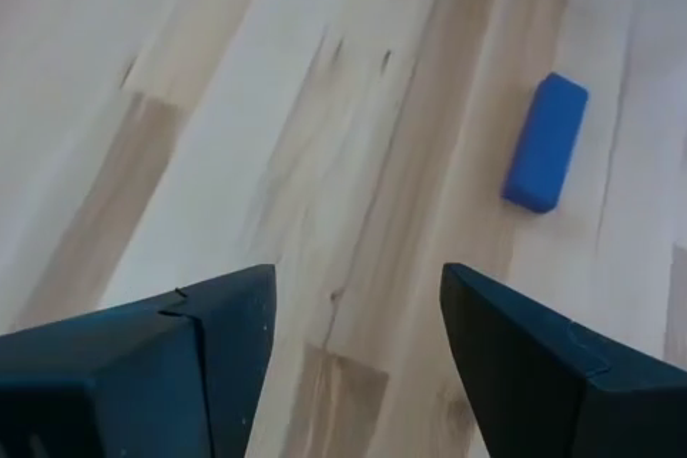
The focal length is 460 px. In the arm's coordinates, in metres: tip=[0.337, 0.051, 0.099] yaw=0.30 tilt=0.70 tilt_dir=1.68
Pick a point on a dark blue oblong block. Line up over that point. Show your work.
Dark blue oblong block: at (535, 180)
Going straight down, the gripper lands at: (303, 324)
Offset right in the image: about 0.116 m
Offset up in the image: about 0.070 m
Image right, in the arm's axes = (cos(yaw), sin(yaw)) = (cos(0.30), sin(0.30)) = (0.955, 0.296)
Image up, in the arm's axes = (-sin(yaw), cos(yaw)) = (-0.296, 0.955)
Move = offset right * image right + offset up * image up = 0.116 * (0.955, 0.296) + 0.070 * (-0.296, 0.955) = (0.090, 0.101) m
New position = tip + move = (0.337, 0.051) + (0.090, 0.101) = (0.427, 0.152) m
Distance to move = sqrt(0.090^2 + 0.101^2) = 0.135 m
Already lined up (within 0.02 m)? 0.135 >= 0.02, so no
